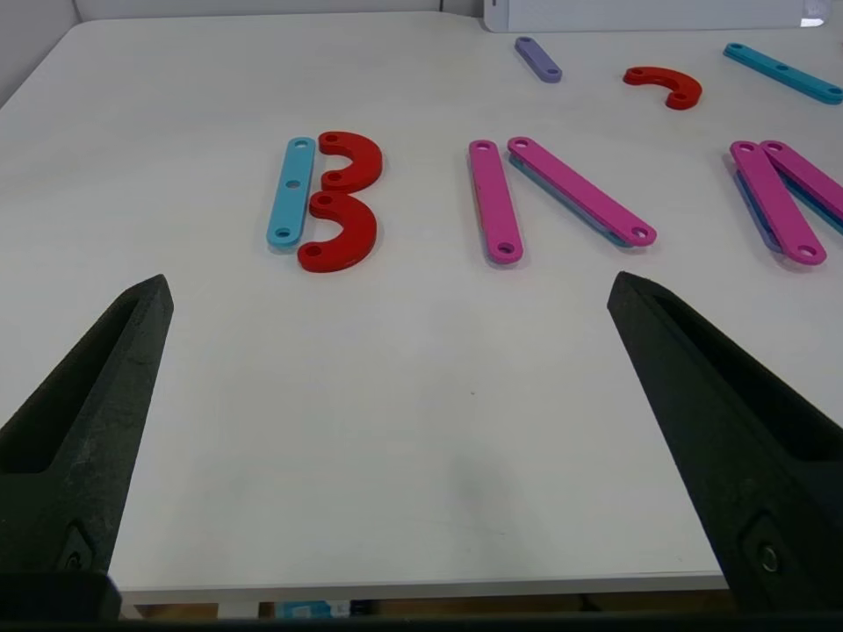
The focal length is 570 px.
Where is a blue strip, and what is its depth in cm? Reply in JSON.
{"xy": [774, 68], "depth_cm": 45.6}
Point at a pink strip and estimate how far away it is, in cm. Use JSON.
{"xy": [574, 187], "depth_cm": 35.4}
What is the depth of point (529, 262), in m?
0.320
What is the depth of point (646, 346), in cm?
10.7
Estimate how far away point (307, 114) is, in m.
0.440
